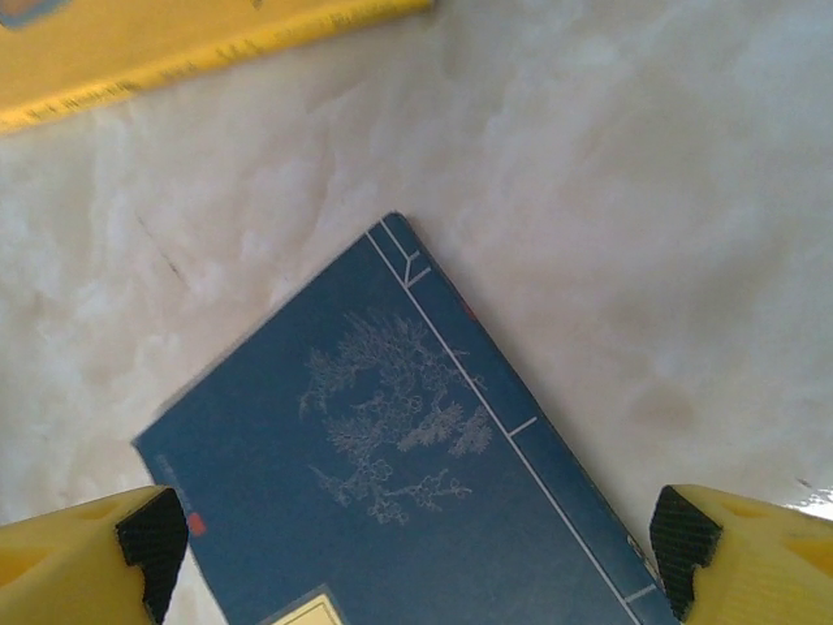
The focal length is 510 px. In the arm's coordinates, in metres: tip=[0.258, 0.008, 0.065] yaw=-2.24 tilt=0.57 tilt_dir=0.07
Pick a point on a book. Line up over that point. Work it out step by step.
Book: pixel (368, 472)
Going straight down, the gripper lands at: (490, 443)
Offset right in the picture: about -0.036 m
Offset up in the picture: about -0.012 m
Picture right, in the arm's axes = (cos(yaw), sin(yaw)) = (cos(-2.24), sin(-2.24)) = (-0.620, -0.784)
Picture up, in the arm's axes = (-sin(yaw), cos(yaw)) = (0.784, -0.620)
Move = offset right * picture right + offset up * picture up = -0.036 * (-0.620, -0.784) + (-0.012) * (0.784, -0.620) = (0.013, 0.036) m
New position = tip + move = (0.258, 0.008) + (0.013, 0.036) = (0.271, 0.044) m
Distance to move = sqrt(0.013^2 + 0.036^2) = 0.038 m
Already lined up (within 0.02 m)? 0.038 >= 0.02, so no
